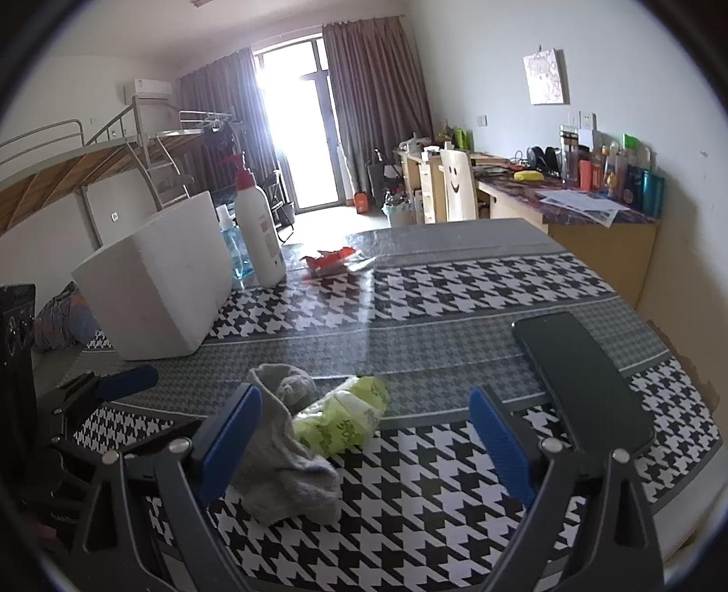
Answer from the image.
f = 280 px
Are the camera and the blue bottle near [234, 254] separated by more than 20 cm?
Yes.

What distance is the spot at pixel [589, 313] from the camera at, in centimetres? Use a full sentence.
Measured from the camera, the spot at pixel [589, 313] is 23.4 cm away.

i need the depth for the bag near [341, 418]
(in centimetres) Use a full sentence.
The distance between the lens and the bag near [341, 418] is 16.5 cm.

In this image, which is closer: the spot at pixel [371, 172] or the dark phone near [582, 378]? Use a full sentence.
In this photo, of the spot at pixel [371, 172] and the dark phone near [582, 378], the one closer to the camera is the dark phone near [582, 378].

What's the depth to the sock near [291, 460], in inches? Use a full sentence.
The camera sees the sock near [291, 460] at a depth of 5.6 in.

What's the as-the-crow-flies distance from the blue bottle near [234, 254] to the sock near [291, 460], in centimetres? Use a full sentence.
The vector from the blue bottle near [234, 254] to the sock near [291, 460] has a length of 38.0 cm.

